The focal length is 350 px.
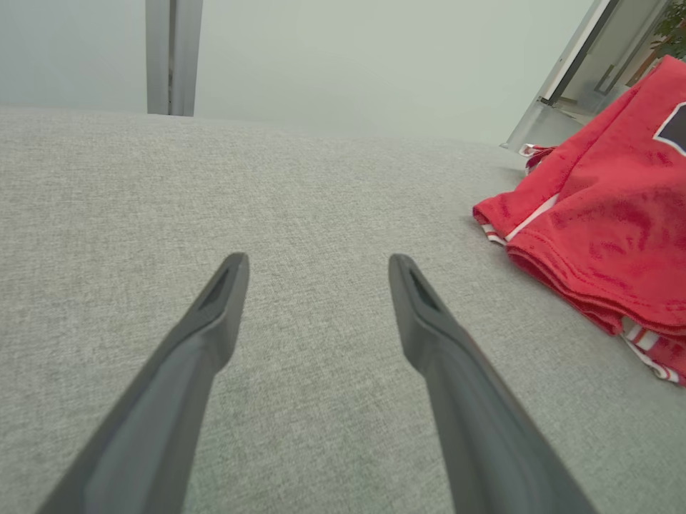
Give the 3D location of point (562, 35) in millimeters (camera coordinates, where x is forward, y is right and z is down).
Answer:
(921, 580, -587)

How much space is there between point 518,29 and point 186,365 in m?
1.06

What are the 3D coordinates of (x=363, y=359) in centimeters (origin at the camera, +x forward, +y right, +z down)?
(16.5, 1.0, 4.7)

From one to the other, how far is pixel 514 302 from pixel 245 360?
17.8 centimetres

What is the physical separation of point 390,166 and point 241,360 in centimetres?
25.2

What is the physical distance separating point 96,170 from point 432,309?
0.708ft

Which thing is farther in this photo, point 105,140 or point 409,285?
point 105,140

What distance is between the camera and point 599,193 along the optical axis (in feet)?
0.84

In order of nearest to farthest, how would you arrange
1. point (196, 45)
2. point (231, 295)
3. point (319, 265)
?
point (231, 295)
point (319, 265)
point (196, 45)

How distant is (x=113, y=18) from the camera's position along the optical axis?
0.43 metres

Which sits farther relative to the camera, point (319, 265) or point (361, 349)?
point (319, 265)

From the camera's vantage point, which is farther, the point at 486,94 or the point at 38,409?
the point at 486,94

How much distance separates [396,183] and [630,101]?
0.634 feet

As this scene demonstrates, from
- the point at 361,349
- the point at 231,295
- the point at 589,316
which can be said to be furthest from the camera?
the point at 589,316

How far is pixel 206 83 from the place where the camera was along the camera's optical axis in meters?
0.56

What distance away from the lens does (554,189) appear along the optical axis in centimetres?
28.5

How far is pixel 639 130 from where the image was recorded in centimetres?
27.1

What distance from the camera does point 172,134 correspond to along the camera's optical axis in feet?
0.85

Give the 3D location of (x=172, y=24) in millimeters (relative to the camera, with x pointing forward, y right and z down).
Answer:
(484, -257, -356)

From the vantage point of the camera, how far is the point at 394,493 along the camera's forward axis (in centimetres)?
13.0

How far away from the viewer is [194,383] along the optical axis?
68mm

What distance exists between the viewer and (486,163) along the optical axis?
1.486ft

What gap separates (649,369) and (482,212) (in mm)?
151
